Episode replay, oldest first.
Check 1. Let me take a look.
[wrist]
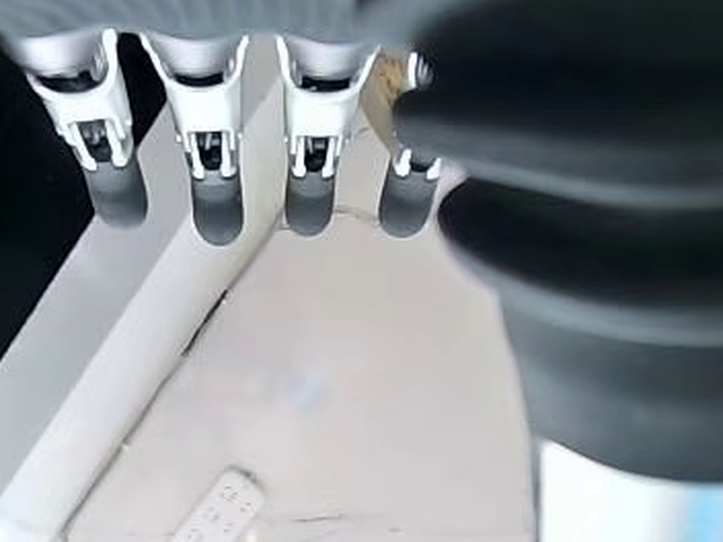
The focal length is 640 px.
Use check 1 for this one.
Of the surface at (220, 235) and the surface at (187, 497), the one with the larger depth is the surface at (187, 497).
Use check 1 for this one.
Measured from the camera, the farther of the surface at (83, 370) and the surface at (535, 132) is the surface at (83, 370).
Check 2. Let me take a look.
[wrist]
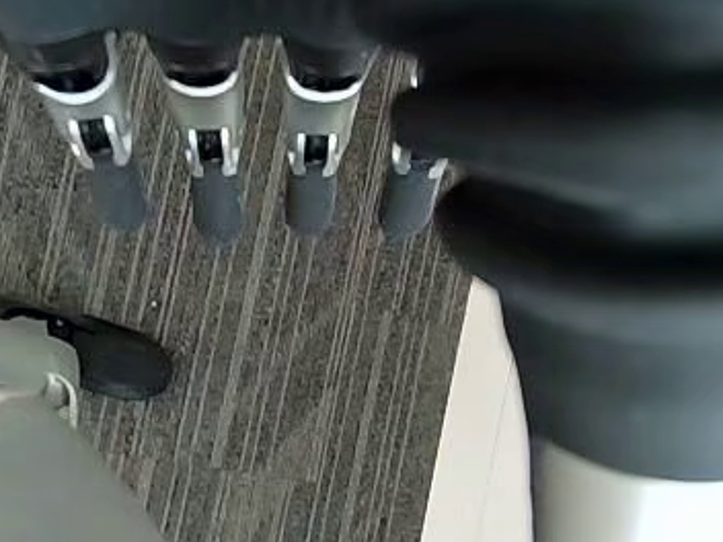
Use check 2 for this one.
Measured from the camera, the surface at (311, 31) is 7.6 centimetres away.
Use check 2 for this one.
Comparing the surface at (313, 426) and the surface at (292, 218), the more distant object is the surface at (313, 426).
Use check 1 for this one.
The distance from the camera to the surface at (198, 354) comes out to 81.0 centimetres.
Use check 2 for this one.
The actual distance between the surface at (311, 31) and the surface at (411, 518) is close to 70.0 centimetres.
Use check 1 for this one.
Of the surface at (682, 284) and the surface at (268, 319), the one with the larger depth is the surface at (268, 319).
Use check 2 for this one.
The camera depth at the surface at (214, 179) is 16.7 centimetres.
